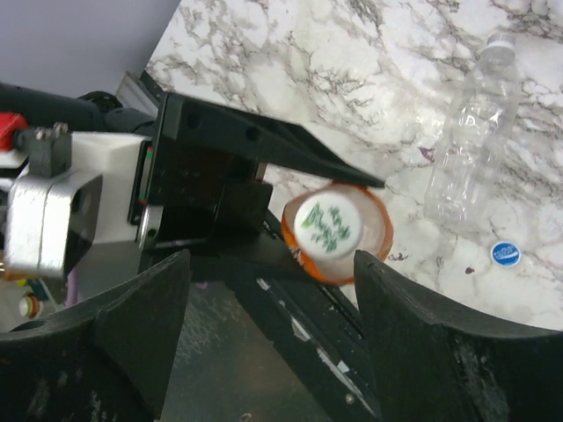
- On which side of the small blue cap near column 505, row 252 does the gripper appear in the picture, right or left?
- Left.
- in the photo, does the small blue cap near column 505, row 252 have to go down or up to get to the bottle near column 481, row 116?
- Up.
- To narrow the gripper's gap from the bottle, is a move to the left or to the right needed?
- Right.
